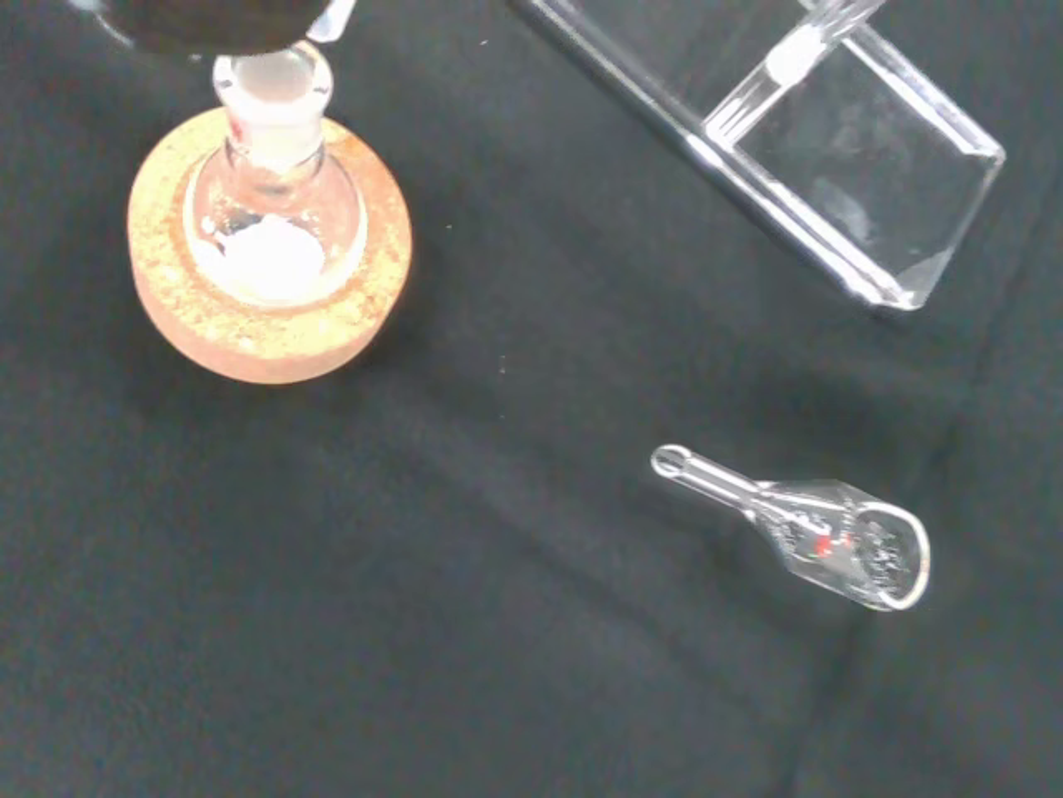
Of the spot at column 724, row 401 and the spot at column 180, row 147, the spot at column 180, row 147 is higher.
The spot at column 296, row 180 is 6.0 centimeters above the table.
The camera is 31.0 centimeters above the table.
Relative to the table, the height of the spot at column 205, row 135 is 3.2 centimeters.
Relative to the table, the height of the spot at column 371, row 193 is 3.2 centimeters.
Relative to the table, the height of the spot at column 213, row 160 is 4.2 centimeters.
